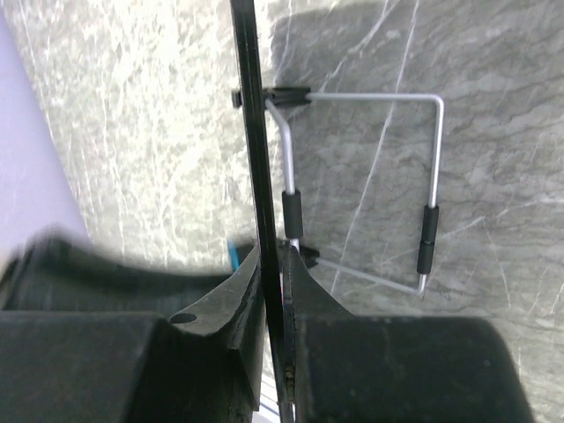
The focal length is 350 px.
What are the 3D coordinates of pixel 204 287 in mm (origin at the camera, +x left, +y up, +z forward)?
(51, -47, 209)

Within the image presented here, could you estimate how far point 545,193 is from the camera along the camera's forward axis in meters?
0.20

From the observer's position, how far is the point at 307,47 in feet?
0.87

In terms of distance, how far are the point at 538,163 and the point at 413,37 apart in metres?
0.11

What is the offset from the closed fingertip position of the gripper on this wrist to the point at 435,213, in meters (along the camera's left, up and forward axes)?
(-0.110, 0.016, 0.096)

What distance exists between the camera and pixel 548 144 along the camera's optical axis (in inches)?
7.60

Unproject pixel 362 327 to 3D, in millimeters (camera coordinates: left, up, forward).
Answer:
(-7, -11, 34)

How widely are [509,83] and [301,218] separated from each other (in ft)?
0.62

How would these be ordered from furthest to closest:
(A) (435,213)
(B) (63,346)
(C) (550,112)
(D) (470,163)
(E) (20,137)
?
(E) (20,137) > (A) (435,213) > (D) (470,163) > (C) (550,112) > (B) (63,346)

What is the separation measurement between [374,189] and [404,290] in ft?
0.29

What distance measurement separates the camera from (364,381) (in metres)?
0.03

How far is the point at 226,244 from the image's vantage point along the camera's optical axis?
1.406 ft

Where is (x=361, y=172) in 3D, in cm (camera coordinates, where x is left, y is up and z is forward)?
(-5.8, 3.0, 27.5)

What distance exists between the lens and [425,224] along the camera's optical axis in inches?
9.95

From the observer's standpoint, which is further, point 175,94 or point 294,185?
point 175,94

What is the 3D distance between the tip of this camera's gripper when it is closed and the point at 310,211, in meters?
0.18

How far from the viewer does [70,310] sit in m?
0.16

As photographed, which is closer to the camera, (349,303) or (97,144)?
(349,303)

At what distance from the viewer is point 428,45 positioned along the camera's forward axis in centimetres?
21.3

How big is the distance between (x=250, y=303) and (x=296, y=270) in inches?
1.12

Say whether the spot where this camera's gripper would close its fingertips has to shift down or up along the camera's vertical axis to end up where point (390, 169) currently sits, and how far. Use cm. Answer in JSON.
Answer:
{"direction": "up", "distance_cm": 4.8}

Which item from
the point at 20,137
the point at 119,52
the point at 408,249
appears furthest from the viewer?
the point at 20,137

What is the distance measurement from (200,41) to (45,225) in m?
0.60

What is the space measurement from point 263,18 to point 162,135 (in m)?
0.21

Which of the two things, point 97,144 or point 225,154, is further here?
point 97,144

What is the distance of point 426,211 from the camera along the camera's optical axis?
250mm

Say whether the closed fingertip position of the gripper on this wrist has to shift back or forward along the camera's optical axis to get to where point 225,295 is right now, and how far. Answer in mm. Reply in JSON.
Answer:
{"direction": "back", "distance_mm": 59}
